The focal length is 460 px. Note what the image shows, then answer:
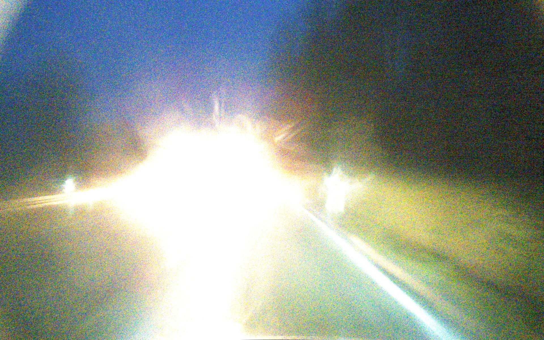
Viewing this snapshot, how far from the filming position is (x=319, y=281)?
20.8ft

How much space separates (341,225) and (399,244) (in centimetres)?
363

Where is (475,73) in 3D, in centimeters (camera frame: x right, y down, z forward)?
(610, -273, 1404)

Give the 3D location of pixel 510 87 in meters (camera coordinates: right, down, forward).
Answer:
(5.89, -1.92, 11.52)

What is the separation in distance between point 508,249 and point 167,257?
5.64m

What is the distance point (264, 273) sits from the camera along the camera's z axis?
6914 millimetres

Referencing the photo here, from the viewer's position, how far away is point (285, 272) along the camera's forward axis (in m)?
6.96

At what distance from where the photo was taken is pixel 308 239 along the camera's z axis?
10.0 metres

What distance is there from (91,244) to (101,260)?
6.25ft

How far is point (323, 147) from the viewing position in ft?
149

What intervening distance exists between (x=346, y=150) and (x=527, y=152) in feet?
85.6

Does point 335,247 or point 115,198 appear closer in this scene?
point 335,247

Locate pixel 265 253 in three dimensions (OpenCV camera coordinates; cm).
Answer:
(-19, 149, 830)

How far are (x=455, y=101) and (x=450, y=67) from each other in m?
1.72

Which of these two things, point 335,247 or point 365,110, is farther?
point 365,110

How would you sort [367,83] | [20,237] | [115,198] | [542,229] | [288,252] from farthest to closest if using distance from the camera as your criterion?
[367,83]
[115,198]
[20,237]
[288,252]
[542,229]

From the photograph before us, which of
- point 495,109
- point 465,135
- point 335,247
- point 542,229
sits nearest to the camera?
point 542,229

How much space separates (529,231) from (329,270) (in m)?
3.25

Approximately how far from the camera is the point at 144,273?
259 inches

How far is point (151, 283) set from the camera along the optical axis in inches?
247

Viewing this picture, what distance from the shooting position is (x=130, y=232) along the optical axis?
35.7ft

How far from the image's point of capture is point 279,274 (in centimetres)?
684

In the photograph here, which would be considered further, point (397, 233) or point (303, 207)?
point (303, 207)
